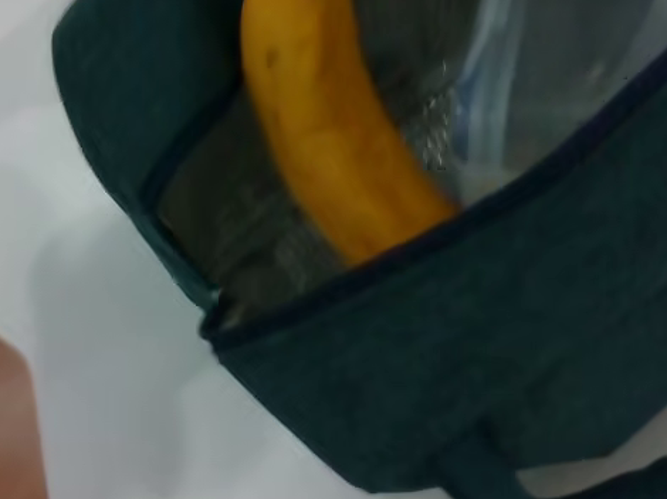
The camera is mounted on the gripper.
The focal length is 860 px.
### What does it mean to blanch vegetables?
Boil briefly, then chill in ice water

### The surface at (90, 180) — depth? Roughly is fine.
51cm

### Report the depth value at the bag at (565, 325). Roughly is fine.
21cm

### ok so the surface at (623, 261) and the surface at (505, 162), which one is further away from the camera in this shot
The surface at (505, 162)

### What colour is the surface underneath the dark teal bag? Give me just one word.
White

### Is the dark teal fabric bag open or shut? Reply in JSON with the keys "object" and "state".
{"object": "dark teal fabric bag", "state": "open"}

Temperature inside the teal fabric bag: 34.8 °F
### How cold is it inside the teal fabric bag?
It is 34.8 °F inside the teal fabric bag.

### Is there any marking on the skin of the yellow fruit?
A small brownish spot

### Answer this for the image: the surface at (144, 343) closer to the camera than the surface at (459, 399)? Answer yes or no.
No

